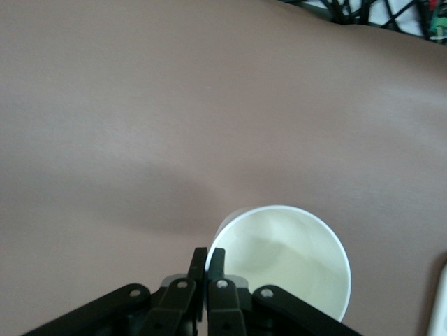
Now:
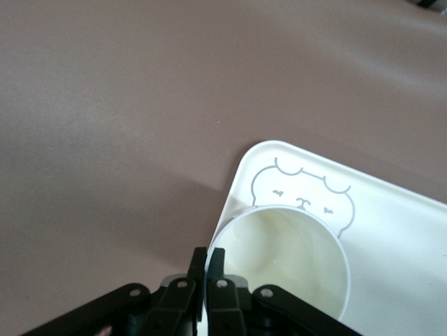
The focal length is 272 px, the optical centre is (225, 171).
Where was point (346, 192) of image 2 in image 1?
out of view
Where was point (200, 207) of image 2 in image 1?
[412, 308]
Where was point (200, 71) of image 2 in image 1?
[397, 204]
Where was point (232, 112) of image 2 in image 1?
[426, 231]
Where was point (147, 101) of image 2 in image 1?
[360, 235]
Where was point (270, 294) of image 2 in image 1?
on the gripper
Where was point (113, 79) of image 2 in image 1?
[332, 223]
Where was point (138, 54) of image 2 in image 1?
[348, 199]
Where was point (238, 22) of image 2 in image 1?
[421, 157]
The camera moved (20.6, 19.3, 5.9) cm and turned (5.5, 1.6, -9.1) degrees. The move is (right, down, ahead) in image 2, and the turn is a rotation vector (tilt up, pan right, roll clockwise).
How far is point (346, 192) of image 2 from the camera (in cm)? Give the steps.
In image 1: out of view, so can't triangulate
Estimated depth: about 25.5 cm
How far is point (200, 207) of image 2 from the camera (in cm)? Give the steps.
In image 1: (412, 308)
Lens distortion: small
Corrected for the turn = (412, 308) rotated by (-5.5, -1.6, 9.1) degrees = (385, 369)
Parallax in x = 385 - 200 = 185 px
Pixels from centre = 385 - 225 = 160 px
Depth = (focal length * move right - pixels from centre * move ahead) / parallax = (272 * 20.6 - 160 * 5.9) / 185 = (5603.2 - 944) / 185 = 4659.2 / 185 = 25.2 cm
